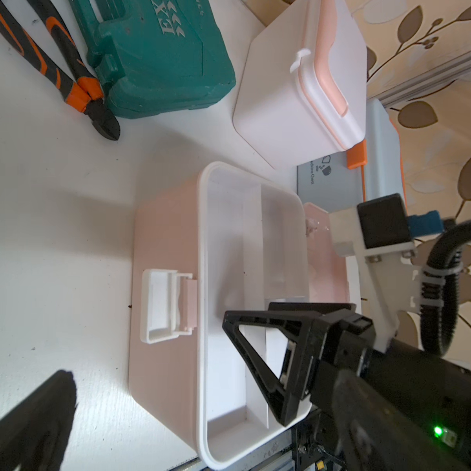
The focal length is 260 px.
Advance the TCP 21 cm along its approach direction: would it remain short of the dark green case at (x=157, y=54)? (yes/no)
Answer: Yes
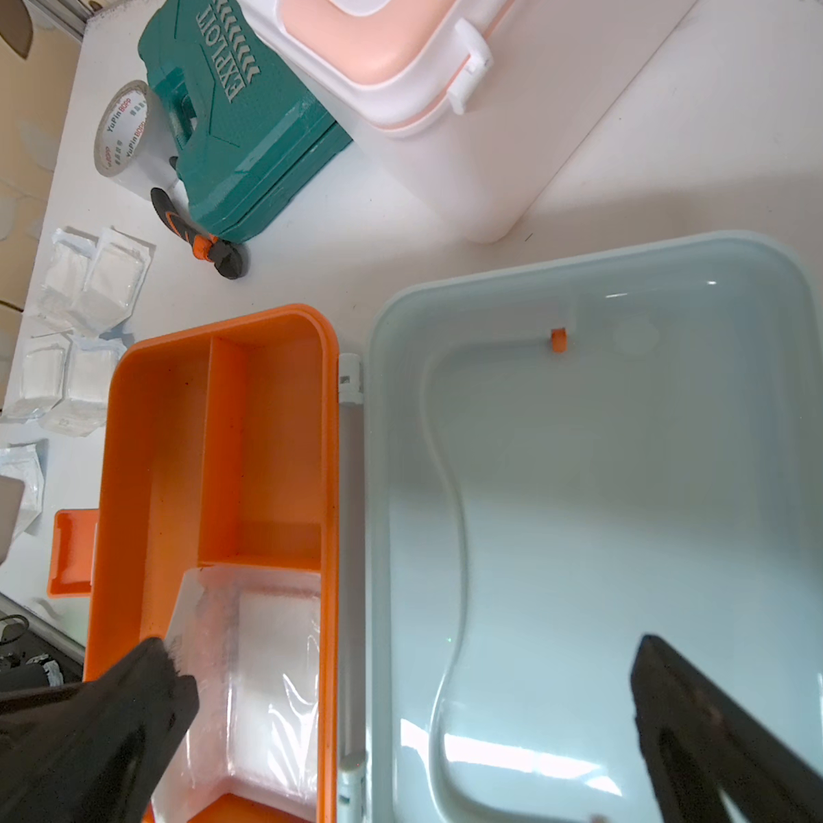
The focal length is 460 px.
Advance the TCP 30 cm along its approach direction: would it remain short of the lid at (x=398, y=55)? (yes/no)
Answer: No
